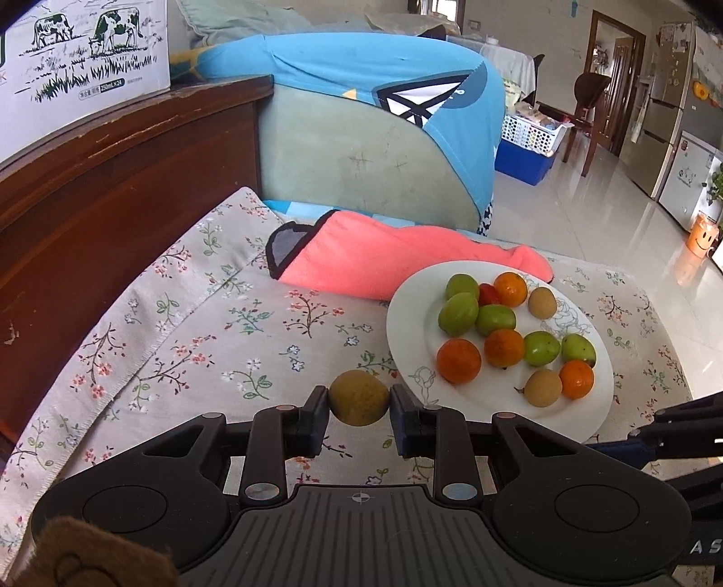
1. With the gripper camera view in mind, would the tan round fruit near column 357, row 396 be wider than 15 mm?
Yes
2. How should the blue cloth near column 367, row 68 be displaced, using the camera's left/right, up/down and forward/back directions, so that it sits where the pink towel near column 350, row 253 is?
17 mm to the left, 231 mm down, 12 mm back
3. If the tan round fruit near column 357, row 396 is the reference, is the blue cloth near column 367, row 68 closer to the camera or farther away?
Farther
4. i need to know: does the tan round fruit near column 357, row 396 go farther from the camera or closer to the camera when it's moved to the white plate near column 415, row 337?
Farther
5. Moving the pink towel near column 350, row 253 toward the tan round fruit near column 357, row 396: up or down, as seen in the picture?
Down
